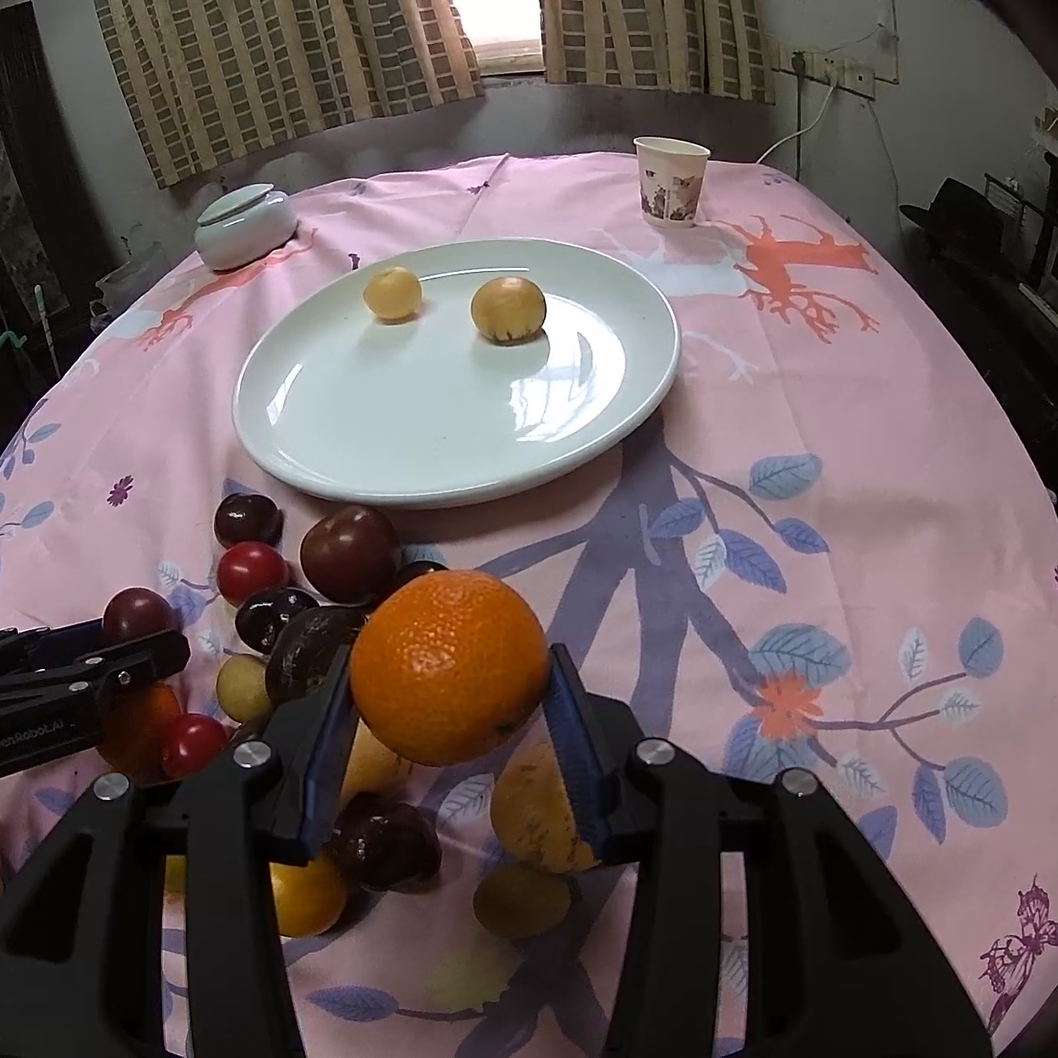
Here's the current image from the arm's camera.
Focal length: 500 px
**If the two objects were slid sideways until they lined up along the camera's line of sight, which would block the other from view, the paper cup or the dimpled orange at [450, 659]?**
The dimpled orange

**If the photo were flipped horizontally, which side would the white ceramic jar be on, right or left?**
Right

**If a vertical line swept across the image from left to right, which would it hit last: the dimpled orange at [450, 659] or the white ceramic jar?**
The dimpled orange

**If one arm comes in from the left edge of the photo and another from the right, which arm is nearer to the white oval plate at [350, 405], left or right?**
Left

**Taking horizontal pixel position as a number rising toward the right, does the small yellow fruit at [391, 295] score lower than the paper cup?**
Yes

**From the camera's perspective, is 'to the left of the paper cup' a wrong description of where the dimpled orange at [450, 659] is?**
No

